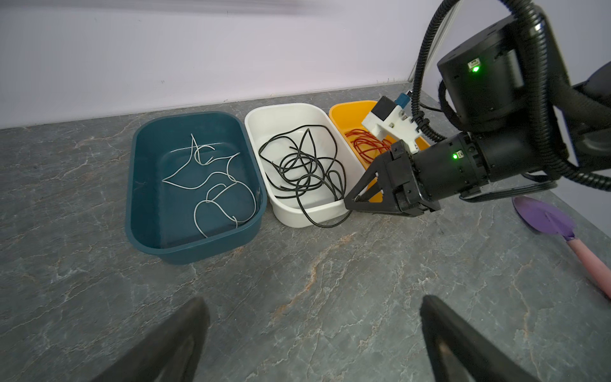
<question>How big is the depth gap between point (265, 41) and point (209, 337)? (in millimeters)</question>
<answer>262</answer>
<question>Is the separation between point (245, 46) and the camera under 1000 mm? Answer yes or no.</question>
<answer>yes</answer>
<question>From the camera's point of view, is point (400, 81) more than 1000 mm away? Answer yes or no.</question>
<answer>no</answer>
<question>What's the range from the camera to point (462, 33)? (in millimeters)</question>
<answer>638</answer>
